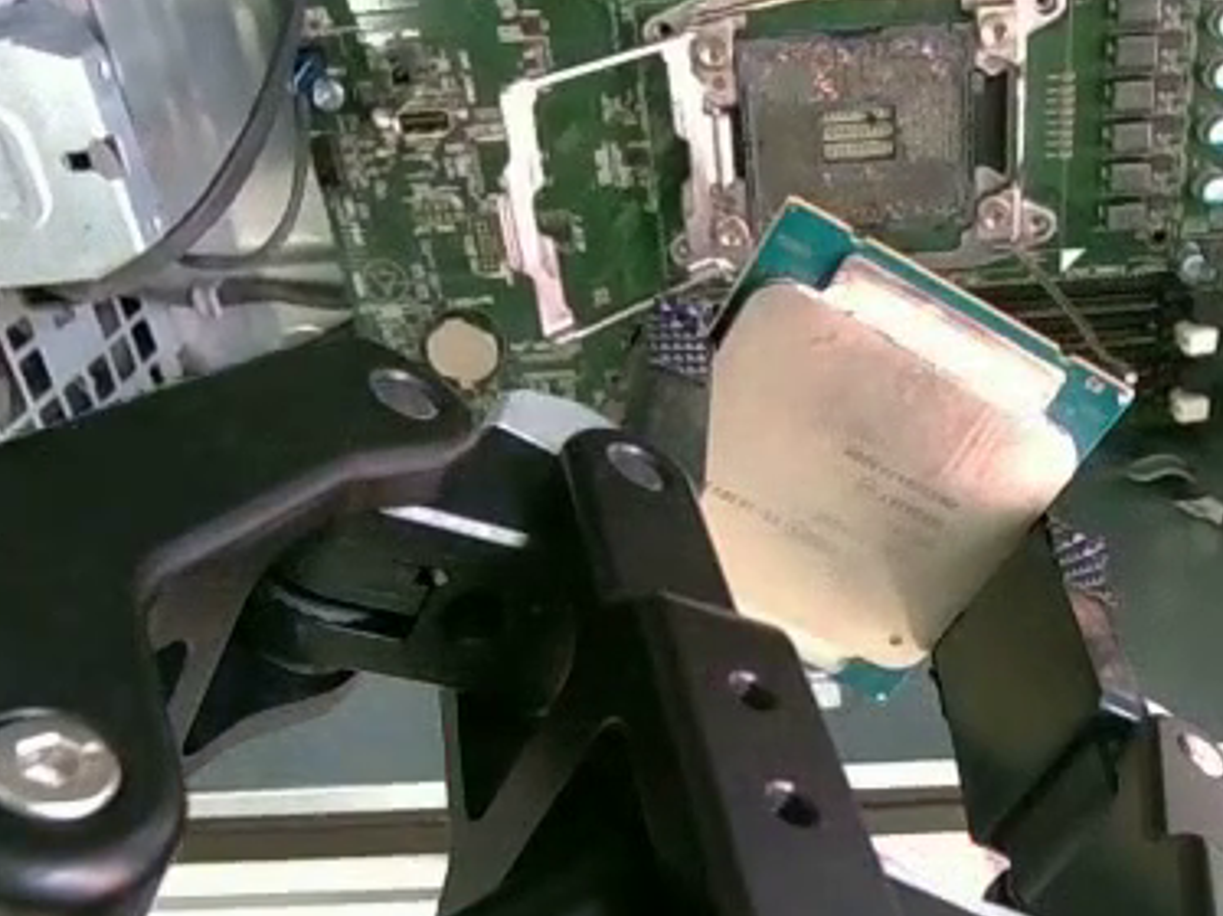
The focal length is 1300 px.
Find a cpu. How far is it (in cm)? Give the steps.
Pixel: (887, 472)
Edge pixels: (709, 374), (1013, 549)
Span in pixels = √((1013 − 709)² + (549 − 374)²) = 351 px
True span ≈ 4.1 cm
Depth = focal length × true span ÷ span in pixels = 1300 × 4.1 ÷ 351 = 15.2 cm
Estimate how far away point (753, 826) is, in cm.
7.6
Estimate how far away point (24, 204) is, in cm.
26.5
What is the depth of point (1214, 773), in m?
0.119
